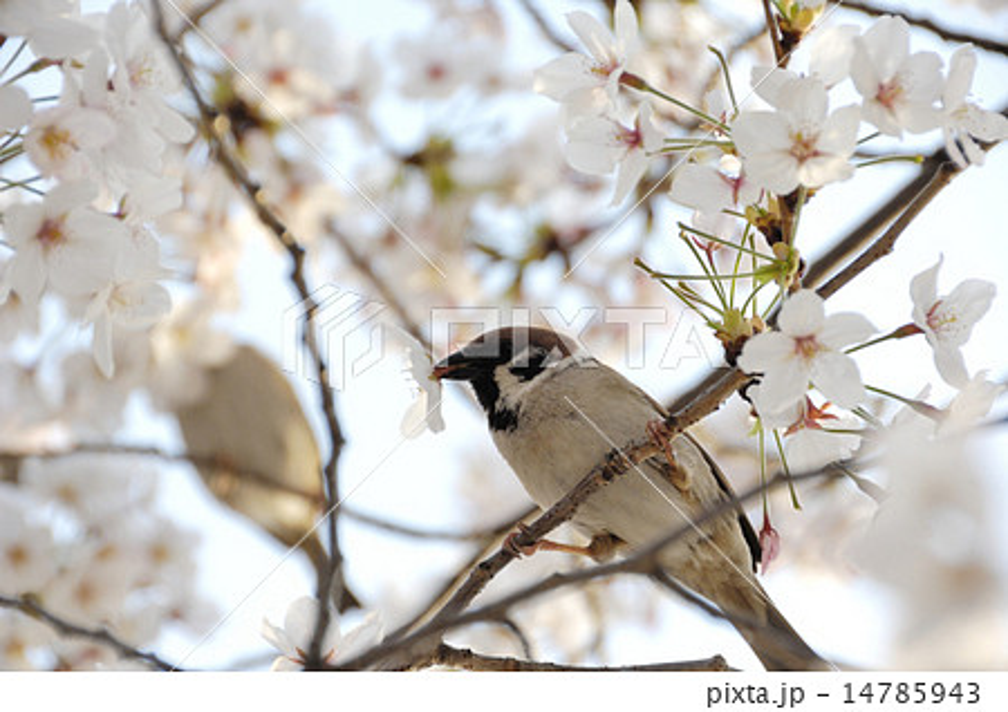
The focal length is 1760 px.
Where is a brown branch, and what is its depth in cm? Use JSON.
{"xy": [532, 666], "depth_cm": 45.7}
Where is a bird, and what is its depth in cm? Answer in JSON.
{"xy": [635, 507], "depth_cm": 53.3}
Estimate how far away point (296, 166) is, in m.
0.732
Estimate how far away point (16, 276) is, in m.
0.396
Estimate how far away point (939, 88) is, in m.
0.391
